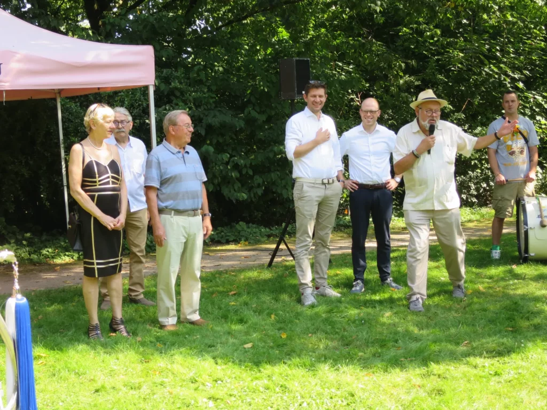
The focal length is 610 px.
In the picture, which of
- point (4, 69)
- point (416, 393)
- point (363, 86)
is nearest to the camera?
point (416, 393)

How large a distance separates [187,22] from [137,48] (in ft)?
17.1

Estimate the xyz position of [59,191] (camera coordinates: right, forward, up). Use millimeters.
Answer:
(-4031, 11516, 256)

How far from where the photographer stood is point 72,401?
379 centimetres

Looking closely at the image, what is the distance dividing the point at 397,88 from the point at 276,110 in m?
3.58

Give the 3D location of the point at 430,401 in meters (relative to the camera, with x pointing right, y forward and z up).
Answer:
(0.95, 3.70, -1.19)

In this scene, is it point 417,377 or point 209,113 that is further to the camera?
point 209,113

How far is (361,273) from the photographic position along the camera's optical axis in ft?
21.5

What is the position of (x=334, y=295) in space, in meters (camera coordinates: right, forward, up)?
(0.62, 6.22, -0.92)

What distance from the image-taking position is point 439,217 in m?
5.72

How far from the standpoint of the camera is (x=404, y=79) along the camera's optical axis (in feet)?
47.6

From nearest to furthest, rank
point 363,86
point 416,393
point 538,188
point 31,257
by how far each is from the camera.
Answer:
point 416,393 < point 31,257 < point 363,86 < point 538,188

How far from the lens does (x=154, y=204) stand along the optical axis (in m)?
4.97

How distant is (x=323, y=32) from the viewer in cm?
1202

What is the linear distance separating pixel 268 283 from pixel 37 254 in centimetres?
488

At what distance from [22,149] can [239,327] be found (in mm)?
7382

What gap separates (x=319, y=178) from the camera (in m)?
5.86

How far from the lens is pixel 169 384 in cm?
404

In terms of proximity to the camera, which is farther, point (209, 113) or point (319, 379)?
point (209, 113)

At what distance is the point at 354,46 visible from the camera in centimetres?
1252

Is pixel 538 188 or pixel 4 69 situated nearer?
pixel 4 69

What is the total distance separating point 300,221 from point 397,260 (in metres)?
2.59

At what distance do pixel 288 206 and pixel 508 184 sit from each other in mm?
5489
